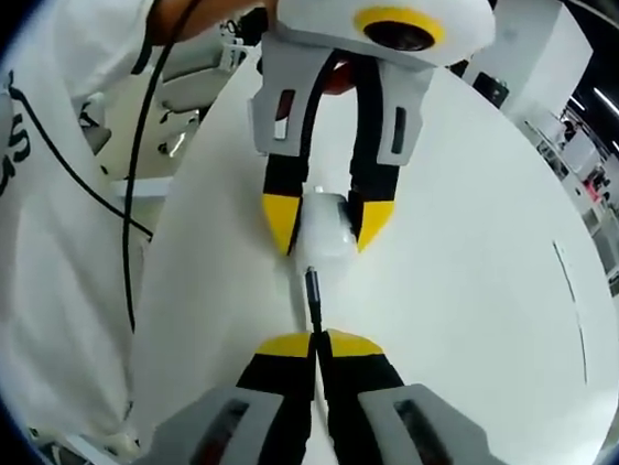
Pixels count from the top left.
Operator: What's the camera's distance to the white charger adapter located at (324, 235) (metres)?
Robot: 0.138 metres
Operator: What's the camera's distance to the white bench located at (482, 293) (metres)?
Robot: 0.170 metres
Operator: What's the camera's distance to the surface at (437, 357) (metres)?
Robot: 0.134 metres
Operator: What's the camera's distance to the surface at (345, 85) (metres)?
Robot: 0.123 metres
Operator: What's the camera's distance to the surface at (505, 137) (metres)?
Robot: 0.499 metres
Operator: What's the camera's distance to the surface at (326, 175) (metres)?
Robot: 0.216 metres
